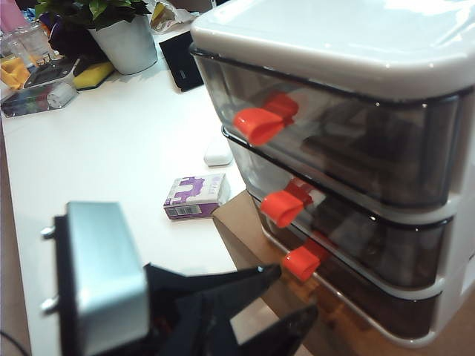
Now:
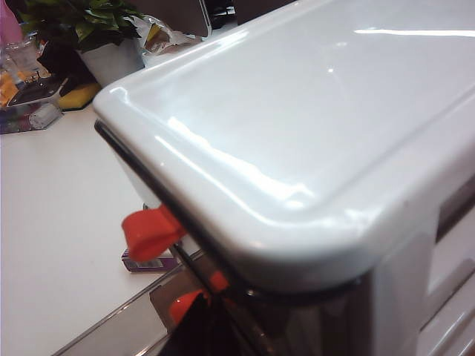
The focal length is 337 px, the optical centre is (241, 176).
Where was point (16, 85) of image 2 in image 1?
[28, 69]
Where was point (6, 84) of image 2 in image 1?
[17, 68]
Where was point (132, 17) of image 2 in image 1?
out of view
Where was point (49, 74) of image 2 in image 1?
[60, 56]
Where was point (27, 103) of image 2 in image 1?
[42, 84]
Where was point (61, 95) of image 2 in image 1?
[74, 75]
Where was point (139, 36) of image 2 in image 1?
[149, 12]
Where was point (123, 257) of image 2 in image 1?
[165, 206]
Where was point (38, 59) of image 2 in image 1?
[49, 41]
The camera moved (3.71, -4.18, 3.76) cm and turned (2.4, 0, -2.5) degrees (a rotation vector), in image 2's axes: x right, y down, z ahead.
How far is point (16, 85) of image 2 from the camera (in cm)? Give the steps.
Same point in image 1: (28, 69)
Lens distortion: small
Without the rotation = (28, 69) rotated by (-2.4, 0, 2.5) degrees = (35, 75)
Disparity in x = 35 - 16 = 19 px
Pixels from centre = 35 - 241 = -206 px
Depth = (focal length · move right - pixels from centre · move ahead) / disparity = (337 · 3.71 - (-206) · 3.76) / 19 = (1250.27 - (-774.56)) / 19 = 2024.83 / 19 = 106.6 cm
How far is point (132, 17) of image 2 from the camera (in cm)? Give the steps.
Same point in image 1: out of view, so can't triangulate
Depth ≈ 80.2 cm
